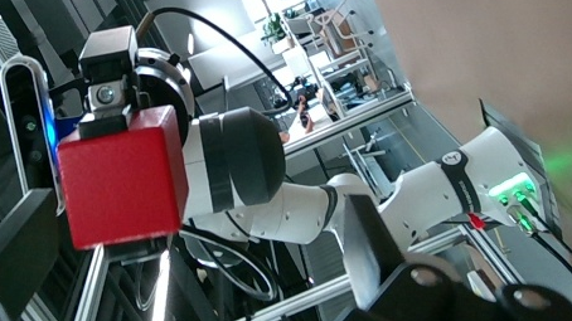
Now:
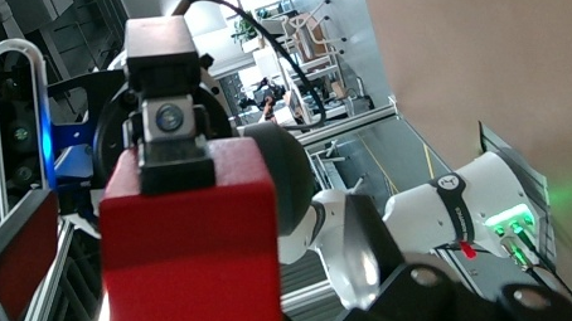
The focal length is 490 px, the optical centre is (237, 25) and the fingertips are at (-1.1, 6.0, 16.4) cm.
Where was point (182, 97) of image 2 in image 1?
[116, 81]
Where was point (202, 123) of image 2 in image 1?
[133, 98]
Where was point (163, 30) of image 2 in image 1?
[111, 38]
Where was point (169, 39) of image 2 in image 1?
[112, 43]
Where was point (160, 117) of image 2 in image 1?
[100, 95]
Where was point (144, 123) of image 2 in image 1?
[89, 100]
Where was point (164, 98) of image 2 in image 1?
[105, 83]
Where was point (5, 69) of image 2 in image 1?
[16, 82]
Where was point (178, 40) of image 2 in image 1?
[118, 44]
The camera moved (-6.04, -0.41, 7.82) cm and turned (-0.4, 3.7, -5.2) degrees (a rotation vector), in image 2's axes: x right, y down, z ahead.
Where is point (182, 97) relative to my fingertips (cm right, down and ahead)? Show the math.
Match in image 1: (116, 81)
Lens distortion: small
Without the rotation = (116, 81) rotated by (0.4, -3.7, 5.2) degrees = (77, 66)
Parallax in x = 77 - 182 = -105 px
Pixels from centre = 77 - 237 = -160 px
Depth = (focal length * move right - pixels from centre * move ahead) / parallax = (490 * (-6.04) - (-160) * 7.82) / (-105) = (-2959.6 - (-1251.2)) / (-105) = -1708.4 / (-105) = 16.3 cm
Right of the camera = (x - centre x) * depth / focal length = (182 - 237) * 16.3 / 490 = -1.8 cm
Down from the camera = (y - centre y) * depth / focal length = (97 - 25) * 16.3 / 490 = 2.4 cm
Offset = (right, down, depth) - fingertips = (-1.8, 2.4, 16.3) - (-1.1, 6.0, 16.4) = (-0.7, -3.6, -0.1) cm
Would closing now pinch that exact spot? no
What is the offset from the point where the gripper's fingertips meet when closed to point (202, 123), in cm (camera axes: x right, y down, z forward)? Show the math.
Match in image 1: (133, 98)
Lens distortion: small
Without the rotation = (133, 98) rotated by (0.4, -3.7, 5.2) degrees = (93, 84)
Parallax in x = 93 - 202 = -109 px
Pixels from centre = 93 - 237 = -144 px
Depth = (focal length * move right - pixels from centre * move ahead) / parallax = (490 * (-6.04) - (-144) * 7.82) / (-109) = (-2959.6 - (-1126.08)) / (-109) = -1833.52 / (-109) = 16.8 cm
Right of the camera = (x - centre x) * depth / focal length = (202 - 237) * 16.8 / 490 = -1.2 cm
Down from the camera = (y - centre y) * depth / focal length = (123 - 25) * 16.8 / 490 = 3.4 cm
Offset = (right, down, depth) - fingertips = (-1.2, 3.4, 16.8) - (-1.1, 6.0, 16.4) = (-0.1, -2.6, 0.4) cm
Would closing now pinch that exact spot? no
